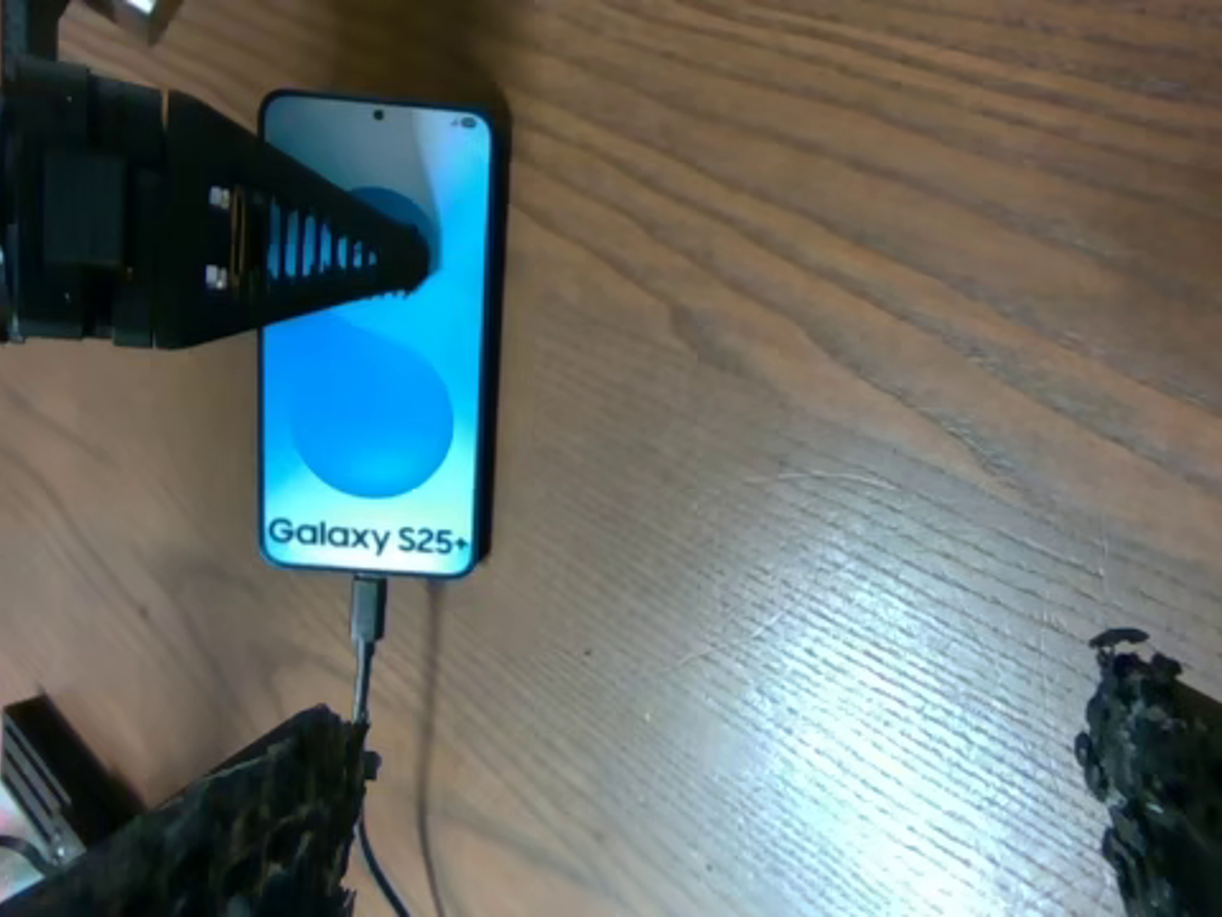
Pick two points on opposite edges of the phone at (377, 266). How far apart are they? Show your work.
True size ≈ 15.4 cm
Edge pixels: (365, 570), (385, 102)
Size in pixels = sqrt((385 - 365)^2 + (570 - 102)^2) = 468 px
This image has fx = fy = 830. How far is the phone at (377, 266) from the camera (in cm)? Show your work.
Depth = focal length * true size / size in pixels = 830 * 15.4 / 468 = 27.3 cm
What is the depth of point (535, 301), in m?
0.267
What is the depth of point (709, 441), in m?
0.237
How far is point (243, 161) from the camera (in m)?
0.219
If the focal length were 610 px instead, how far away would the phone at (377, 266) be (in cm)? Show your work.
Depth = focal length * true size / size in pixels = 610 * 15.4 / 468 = 20.1 cm
